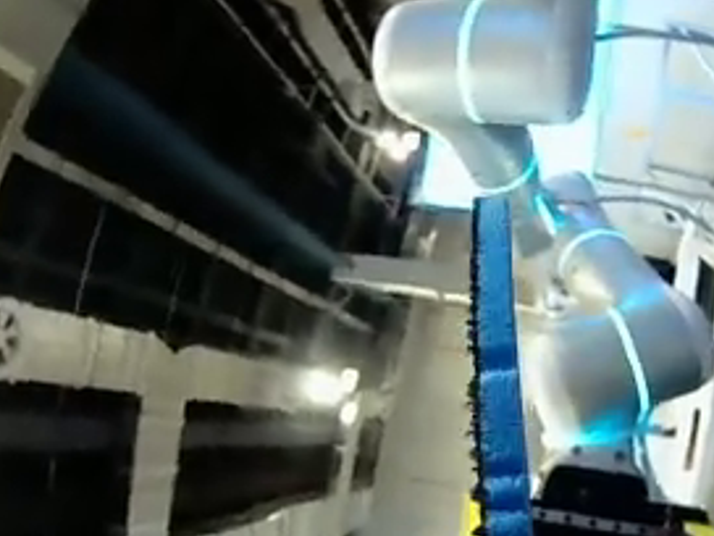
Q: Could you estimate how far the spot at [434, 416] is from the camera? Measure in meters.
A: 7.21
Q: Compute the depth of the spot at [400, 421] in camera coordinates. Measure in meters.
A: 7.34
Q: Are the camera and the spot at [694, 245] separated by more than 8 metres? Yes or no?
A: no
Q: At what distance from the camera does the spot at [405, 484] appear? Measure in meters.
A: 7.08
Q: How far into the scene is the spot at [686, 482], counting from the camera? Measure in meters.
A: 1.29
